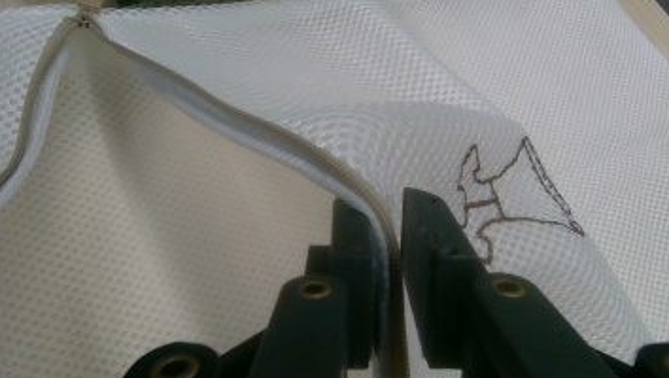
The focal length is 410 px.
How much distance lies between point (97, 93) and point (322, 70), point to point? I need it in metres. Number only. 0.12
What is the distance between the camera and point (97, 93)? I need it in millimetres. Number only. 207
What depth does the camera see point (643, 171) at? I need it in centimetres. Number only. 28
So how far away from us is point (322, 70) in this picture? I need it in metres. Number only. 0.25
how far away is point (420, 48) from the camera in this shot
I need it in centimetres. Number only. 26
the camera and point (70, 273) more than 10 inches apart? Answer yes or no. no
